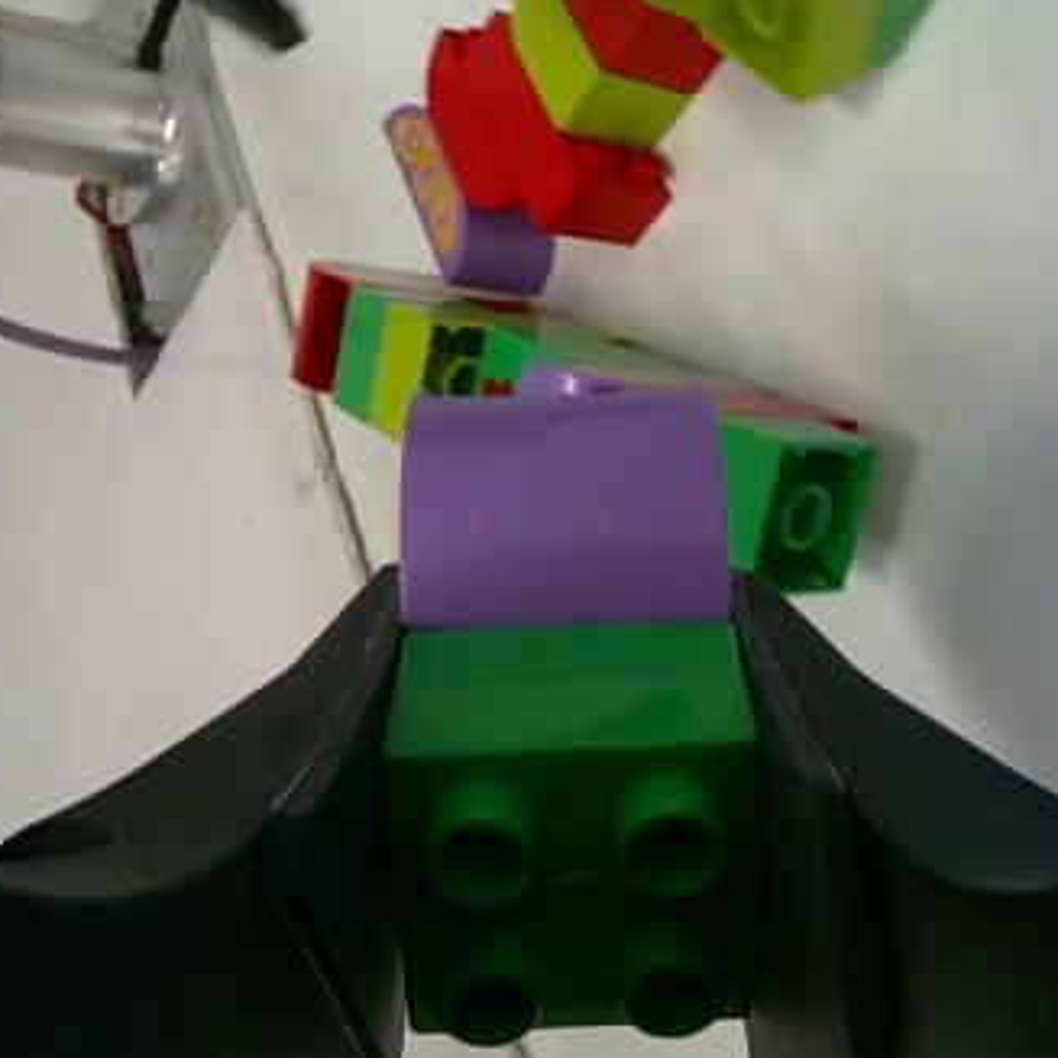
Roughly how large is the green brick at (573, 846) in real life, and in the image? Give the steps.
Physical size: about 3.5 cm
Opposite edges: (565, 630), (580, 1025)
Size in pixels = sqrt((580 - 565)^2 + (1025 - 630)^2) = 395 px
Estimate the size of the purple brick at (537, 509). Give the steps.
Physical size: about 3.1 cm
Opposite edges: (403, 513), (726, 505)
Size in pixels = sqrt((726 - 403)^2 + (513 - 505)^2) = 323 px
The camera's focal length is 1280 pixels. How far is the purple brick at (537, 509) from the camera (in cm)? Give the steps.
Distance = focal length * physical size / size in pixels = 1280 * 3.1 / 323 = 12.3 cm
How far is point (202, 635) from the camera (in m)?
0.510
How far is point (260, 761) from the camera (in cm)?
8.7
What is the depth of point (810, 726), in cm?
9.7
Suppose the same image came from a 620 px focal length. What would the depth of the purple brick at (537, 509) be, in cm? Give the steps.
Distance = focal length * physical size / size in pixels = 620 * 3.1 / 323 = 6.0 cm
